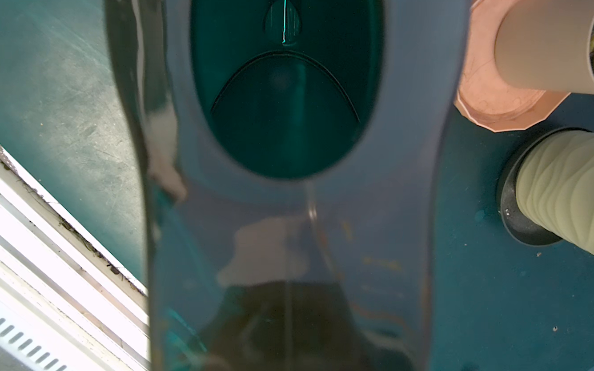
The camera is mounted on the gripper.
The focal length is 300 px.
The camera is separated from point 502,103 by 0.327 m.
The camera is separated from point 471,166 by 0.348 m.
The camera is separated from point 84,21 by 0.221 m.
The camera is separated from point 38,66 by 0.224 m.
